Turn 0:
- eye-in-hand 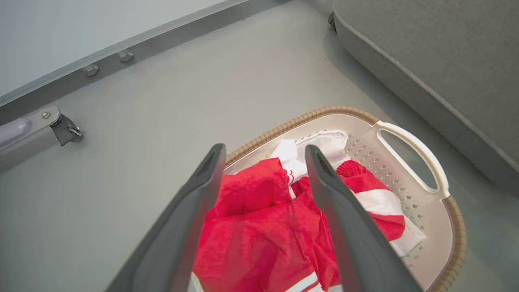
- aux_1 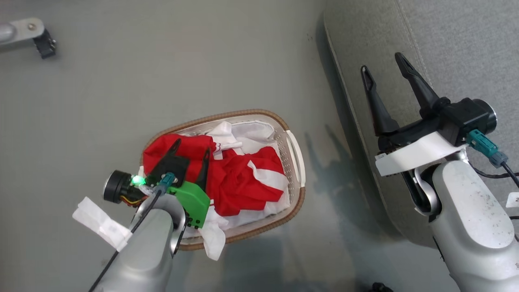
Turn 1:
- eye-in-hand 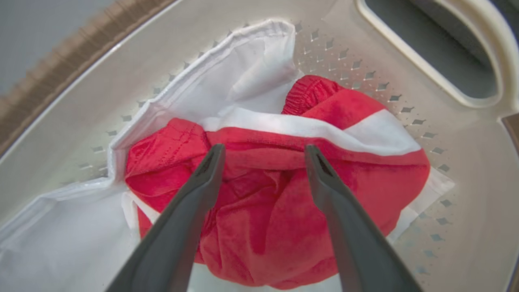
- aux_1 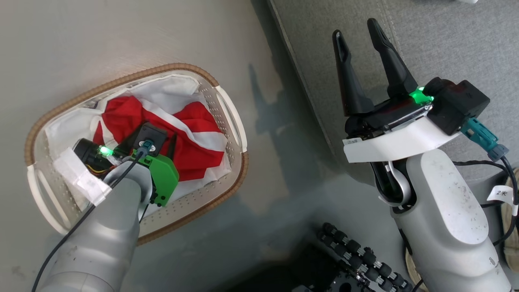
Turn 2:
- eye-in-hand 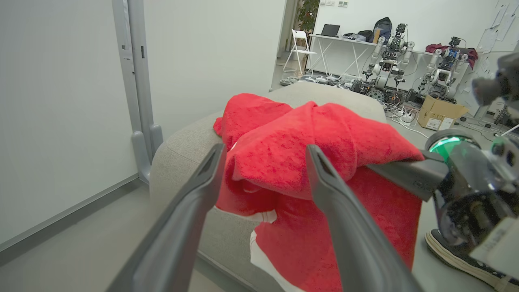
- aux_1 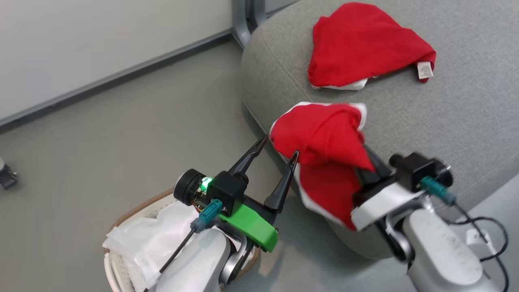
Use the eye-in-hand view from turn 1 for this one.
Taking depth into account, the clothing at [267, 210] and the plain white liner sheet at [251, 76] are 11cm apart.
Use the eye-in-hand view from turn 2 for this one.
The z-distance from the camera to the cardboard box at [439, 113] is 176cm.
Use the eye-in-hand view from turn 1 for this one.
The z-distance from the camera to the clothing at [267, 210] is 12cm.
